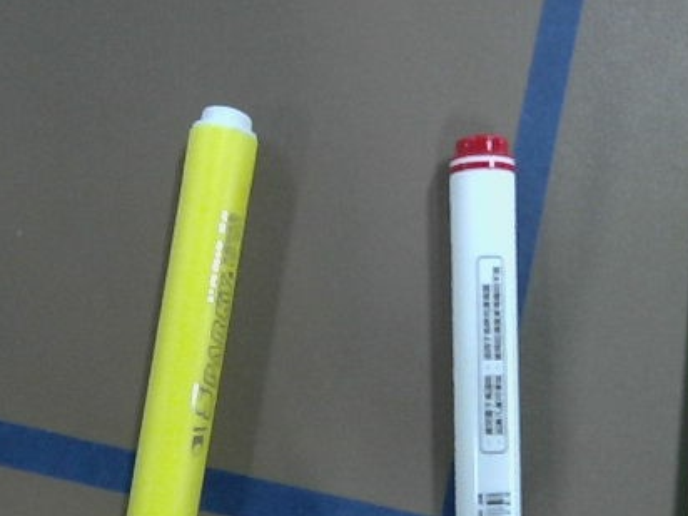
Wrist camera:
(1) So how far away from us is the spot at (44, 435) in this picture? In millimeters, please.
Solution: 188
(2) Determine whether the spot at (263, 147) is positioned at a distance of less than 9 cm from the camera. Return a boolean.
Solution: false
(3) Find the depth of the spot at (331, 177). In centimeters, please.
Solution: 19.2
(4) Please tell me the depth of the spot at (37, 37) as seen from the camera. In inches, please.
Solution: 7.8
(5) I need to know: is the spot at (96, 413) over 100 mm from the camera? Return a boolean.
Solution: true
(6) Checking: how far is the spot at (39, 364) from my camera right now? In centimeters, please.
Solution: 19.0
